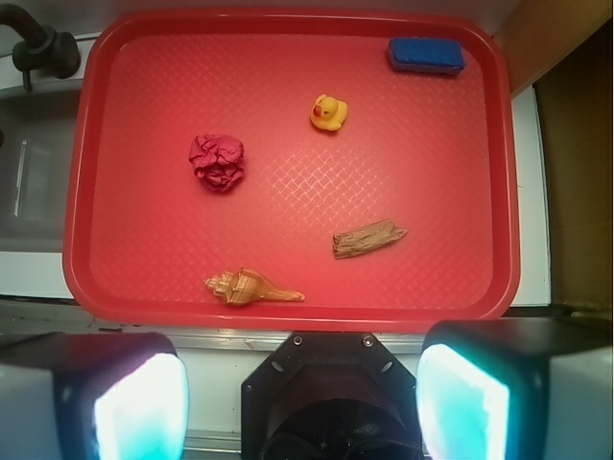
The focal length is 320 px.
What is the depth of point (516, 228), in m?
0.284
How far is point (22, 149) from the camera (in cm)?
32.2
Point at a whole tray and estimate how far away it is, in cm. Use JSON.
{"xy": [96, 287], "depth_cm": 29.5}
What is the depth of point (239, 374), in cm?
29.3
